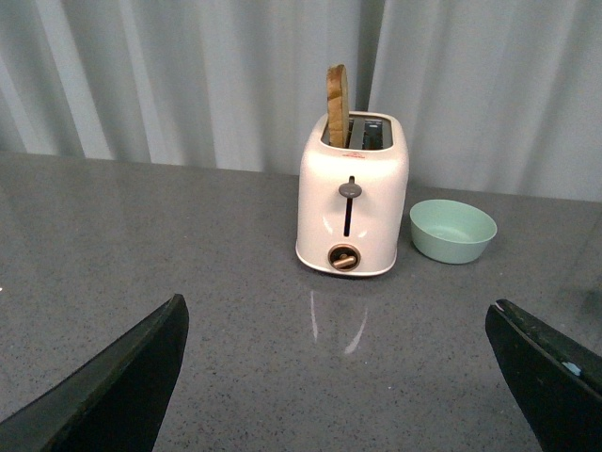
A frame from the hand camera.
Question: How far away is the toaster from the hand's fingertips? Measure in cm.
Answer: The toaster is 30.2 centimetres away.

